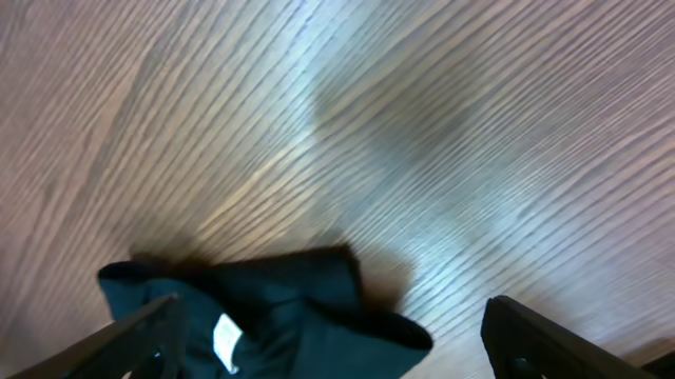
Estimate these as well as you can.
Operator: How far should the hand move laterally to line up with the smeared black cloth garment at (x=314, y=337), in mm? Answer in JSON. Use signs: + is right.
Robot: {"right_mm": -18}
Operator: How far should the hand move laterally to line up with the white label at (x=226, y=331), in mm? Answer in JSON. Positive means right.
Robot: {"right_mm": -97}
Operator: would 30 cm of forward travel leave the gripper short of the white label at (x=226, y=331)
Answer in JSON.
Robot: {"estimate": false}
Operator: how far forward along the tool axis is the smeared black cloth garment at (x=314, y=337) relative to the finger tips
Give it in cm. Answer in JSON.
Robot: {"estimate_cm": 15.0}
